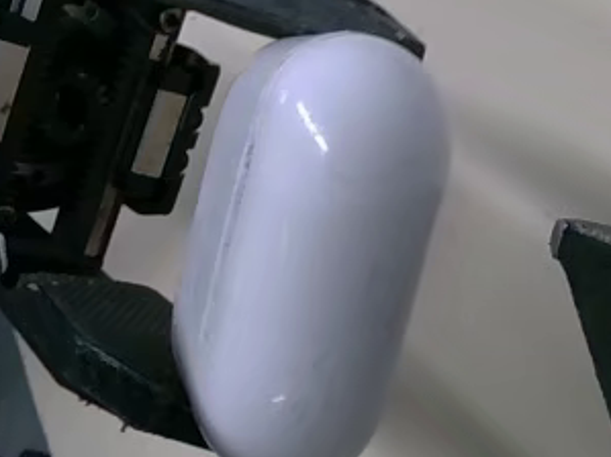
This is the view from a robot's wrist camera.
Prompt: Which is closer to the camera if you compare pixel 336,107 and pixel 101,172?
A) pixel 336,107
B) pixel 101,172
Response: A) pixel 336,107

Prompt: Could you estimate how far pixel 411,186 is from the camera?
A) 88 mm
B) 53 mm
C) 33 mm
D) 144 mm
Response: A) 88 mm

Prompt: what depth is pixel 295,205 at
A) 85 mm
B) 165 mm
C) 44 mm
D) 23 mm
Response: A) 85 mm

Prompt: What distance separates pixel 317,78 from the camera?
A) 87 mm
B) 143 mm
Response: A) 87 mm

